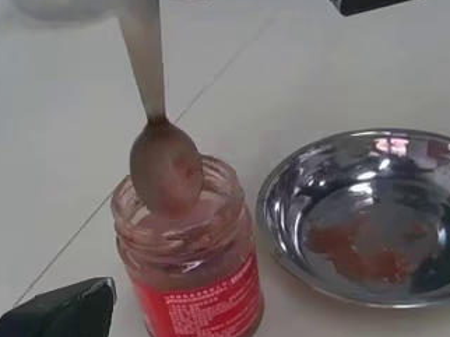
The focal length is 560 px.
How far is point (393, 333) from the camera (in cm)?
25.9
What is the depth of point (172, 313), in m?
0.234
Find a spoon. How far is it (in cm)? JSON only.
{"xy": [164, 161], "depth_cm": 20.2}
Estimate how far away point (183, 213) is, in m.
0.214
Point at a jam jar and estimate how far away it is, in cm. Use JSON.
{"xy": [192, 269], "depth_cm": 21.8}
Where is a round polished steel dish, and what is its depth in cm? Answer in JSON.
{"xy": [380, 217], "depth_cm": 31.5}
